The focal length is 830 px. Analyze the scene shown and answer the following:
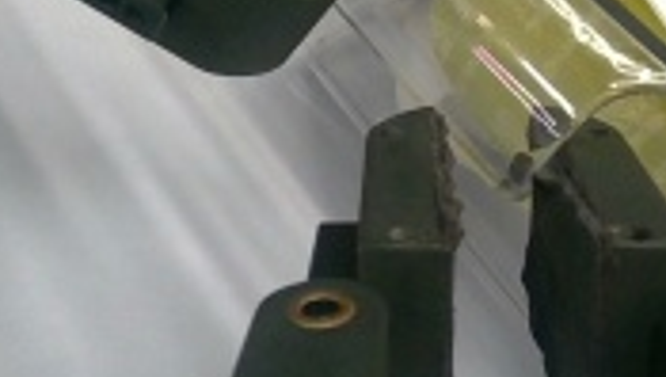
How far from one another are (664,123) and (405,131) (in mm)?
29

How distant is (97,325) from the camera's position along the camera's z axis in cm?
18.9

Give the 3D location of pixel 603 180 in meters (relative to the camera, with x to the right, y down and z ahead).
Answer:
(0.026, -0.001, 0.078)

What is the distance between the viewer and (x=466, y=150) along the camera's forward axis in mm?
111

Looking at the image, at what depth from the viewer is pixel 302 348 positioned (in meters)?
0.06

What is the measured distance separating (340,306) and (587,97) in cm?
4.3

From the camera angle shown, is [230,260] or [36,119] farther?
[36,119]

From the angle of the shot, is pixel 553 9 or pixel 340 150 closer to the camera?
pixel 553 9

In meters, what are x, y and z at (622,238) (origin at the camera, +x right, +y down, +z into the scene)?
(0.026, 0.004, 0.071)

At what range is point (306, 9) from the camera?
11.3cm

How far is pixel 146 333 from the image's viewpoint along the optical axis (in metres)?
0.19

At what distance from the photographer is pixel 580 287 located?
7.4cm

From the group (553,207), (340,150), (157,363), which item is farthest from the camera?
(340,150)

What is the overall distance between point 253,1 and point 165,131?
0.11m

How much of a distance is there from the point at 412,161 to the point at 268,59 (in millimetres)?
44

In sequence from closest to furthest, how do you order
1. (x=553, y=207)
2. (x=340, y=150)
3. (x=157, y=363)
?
(x=553, y=207) < (x=157, y=363) < (x=340, y=150)

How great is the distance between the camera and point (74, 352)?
7.34 inches

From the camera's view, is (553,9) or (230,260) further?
(230,260)

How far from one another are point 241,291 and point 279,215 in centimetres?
2.1

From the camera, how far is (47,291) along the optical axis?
0.637 feet

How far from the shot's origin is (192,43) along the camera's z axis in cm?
12.0

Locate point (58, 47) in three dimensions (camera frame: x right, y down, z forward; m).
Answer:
(-0.074, -0.039, 0.231)

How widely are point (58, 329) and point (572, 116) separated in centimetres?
13.4
